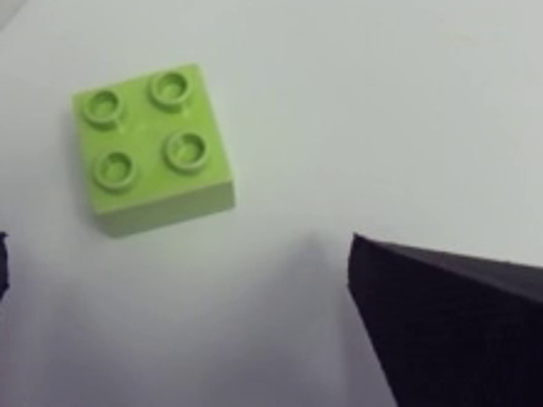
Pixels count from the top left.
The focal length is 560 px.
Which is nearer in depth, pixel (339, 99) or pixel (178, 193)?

Pixel (178, 193)

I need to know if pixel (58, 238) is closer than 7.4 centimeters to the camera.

No

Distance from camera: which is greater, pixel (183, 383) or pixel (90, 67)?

Pixel (90, 67)

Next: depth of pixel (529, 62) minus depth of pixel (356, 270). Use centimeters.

About 4.3 centimeters

